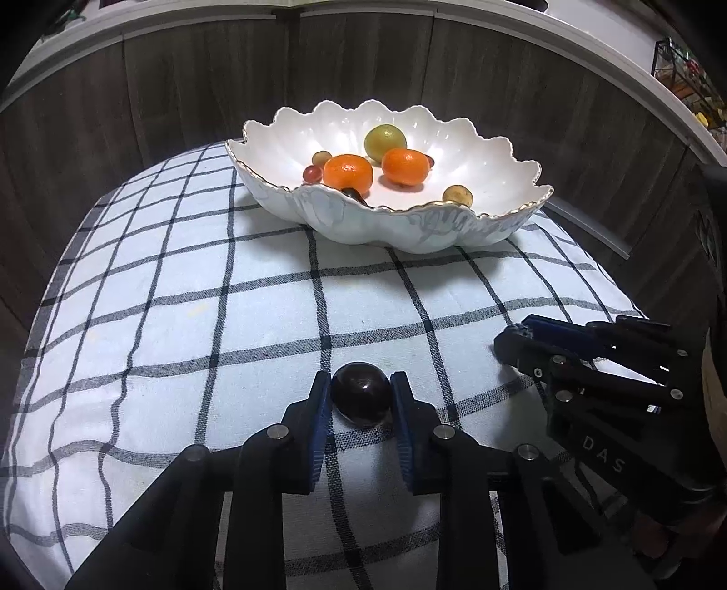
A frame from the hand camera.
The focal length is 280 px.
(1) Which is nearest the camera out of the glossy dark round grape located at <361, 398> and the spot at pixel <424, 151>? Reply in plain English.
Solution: Comparing the glossy dark round grape located at <361, 398> and the spot at pixel <424, 151>, the smaller distance from the camera belongs to the glossy dark round grape located at <361, 398>.
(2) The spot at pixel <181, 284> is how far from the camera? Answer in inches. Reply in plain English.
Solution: The z-distance from the camera to the spot at pixel <181, 284> is 6.5 inches.
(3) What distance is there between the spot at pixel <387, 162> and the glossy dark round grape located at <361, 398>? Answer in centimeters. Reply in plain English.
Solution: The distance of the spot at pixel <387, 162> from the glossy dark round grape located at <361, 398> is about 21.7 centimeters.
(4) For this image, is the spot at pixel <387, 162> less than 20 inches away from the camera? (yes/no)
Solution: Yes.
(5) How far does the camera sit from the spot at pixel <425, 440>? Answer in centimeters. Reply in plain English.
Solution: Along the camera's viewing axis, the spot at pixel <425, 440> is 7.4 centimeters out.
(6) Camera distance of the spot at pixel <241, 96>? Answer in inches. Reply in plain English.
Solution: The distance between the lens and the spot at pixel <241, 96> is 18.9 inches.
